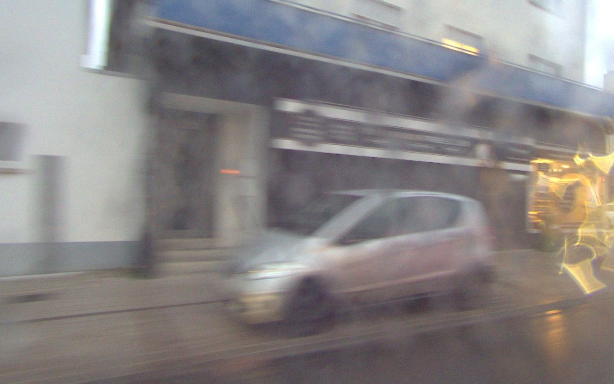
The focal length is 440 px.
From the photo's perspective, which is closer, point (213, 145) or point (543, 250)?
point (213, 145)

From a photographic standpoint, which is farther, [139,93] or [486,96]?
[486,96]

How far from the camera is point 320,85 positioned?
881 cm

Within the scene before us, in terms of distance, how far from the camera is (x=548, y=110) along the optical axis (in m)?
12.1

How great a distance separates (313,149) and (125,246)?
390 cm

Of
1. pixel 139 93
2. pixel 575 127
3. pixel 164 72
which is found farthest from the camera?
pixel 575 127

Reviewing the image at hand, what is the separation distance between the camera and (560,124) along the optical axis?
12716 millimetres

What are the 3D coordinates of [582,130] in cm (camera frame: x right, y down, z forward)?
(857, -183, 1325)

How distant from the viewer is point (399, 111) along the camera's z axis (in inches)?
384

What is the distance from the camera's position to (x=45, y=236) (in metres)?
7.62

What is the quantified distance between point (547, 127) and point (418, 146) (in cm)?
503

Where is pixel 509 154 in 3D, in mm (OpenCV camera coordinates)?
(5404, -956, 11425)

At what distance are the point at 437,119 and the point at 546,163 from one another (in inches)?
181

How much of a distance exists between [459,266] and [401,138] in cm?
436

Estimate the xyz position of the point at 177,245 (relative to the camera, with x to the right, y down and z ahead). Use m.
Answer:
(-2.48, 0.99, 8.50)

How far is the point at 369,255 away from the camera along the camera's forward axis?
514 cm

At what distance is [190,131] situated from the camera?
8.93 meters

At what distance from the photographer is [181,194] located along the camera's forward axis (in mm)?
8920

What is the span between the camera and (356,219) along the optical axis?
517 cm

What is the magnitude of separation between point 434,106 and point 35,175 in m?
8.26

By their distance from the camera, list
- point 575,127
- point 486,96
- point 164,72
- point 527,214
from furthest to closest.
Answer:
1. point 575,127
2. point 527,214
3. point 486,96
4. point 164,72

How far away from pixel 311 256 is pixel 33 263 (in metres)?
5.38

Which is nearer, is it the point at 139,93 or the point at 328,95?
the point at 139,93
